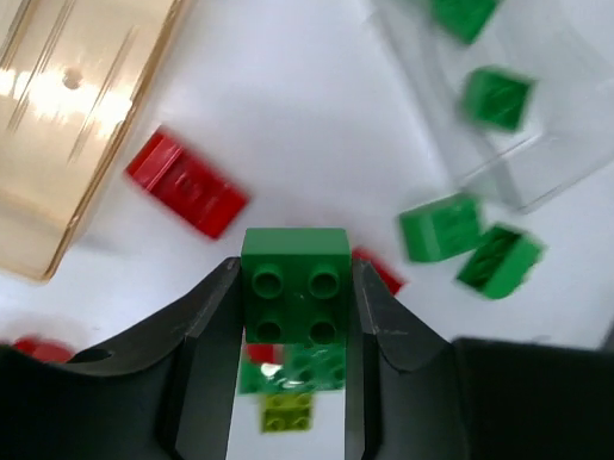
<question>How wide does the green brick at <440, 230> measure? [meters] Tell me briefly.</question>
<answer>About 0.046 m, judging by the image.</answer>
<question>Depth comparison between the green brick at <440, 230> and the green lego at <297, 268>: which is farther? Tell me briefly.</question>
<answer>The farther one is the green brick.</answer>
